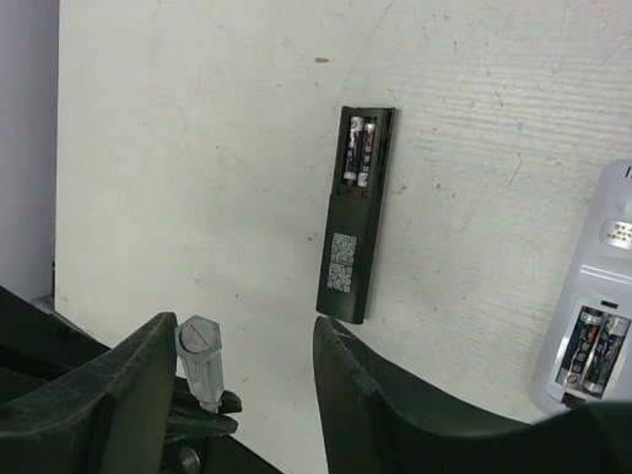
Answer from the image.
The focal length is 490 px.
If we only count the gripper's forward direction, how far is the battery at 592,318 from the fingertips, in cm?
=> 5.4 centimeters
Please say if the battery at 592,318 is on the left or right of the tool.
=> Right
